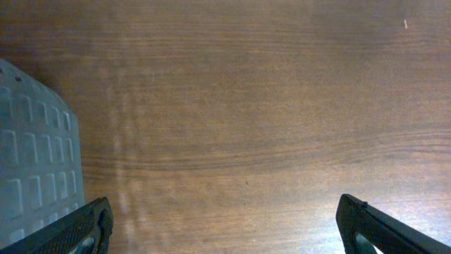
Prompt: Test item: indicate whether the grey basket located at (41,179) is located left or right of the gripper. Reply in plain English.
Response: To reach the grey basket located at (41,179), the hand has to go left.

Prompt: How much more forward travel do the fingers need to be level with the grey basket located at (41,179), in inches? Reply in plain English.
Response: The remaining forward travel before the fingers are even with the grey basket located at (41,179) is 3.9 in.

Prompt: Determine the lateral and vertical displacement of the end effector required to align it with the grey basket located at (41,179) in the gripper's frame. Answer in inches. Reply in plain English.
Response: To line the gripper up with the grey basket located at (41,179) in its own frame, it should move 6.8 in left and 2.6 in down.

